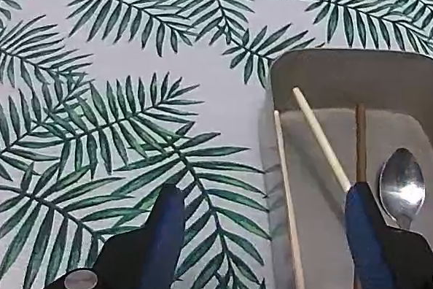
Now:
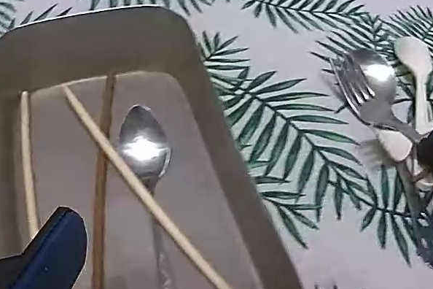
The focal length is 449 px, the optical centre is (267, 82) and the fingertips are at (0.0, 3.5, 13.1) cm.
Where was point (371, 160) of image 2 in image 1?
out of view
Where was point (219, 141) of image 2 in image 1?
out of view
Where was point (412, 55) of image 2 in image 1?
out of view
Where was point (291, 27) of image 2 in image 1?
out of view
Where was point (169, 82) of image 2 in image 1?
[412, 125]
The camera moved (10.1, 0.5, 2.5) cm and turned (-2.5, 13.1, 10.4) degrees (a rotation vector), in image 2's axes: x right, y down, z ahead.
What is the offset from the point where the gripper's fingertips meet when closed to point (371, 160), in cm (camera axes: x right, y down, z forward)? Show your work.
Match in image 1: out of view, so can't triangulate
Depth: about 27.9 cm
Right of the camera: about 6.7 cm
Down from the camera: about 5.0 cm
From the fingertips = (right, down, depth) - fingertips = (6.7, 5.0, 27.9) - (0.0, 3.5, 13.1) = (6.7, 1.5, 14.8) cm
Between the fingers? no
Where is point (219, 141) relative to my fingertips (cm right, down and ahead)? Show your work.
Match in image 1: out of view, so can't triangulate
Depth: about 24.0 cm
Right of the camera = (x - centre x) * depth / focal length = (219 - 267) * 24.0 / 449 = -2.6 cm
Down from the camera = (y - centre y) * depth / focal length = (141 - 82) * 24.0 / 449 = 3.2 cm
From the fingertips = (right, down, depth) - fingertips = (-2.6, 3.2, 24.0) - (0.0, 3.5, 13.1) = (-2.6, -0.3, 10.9) cm
Between the fingers? no
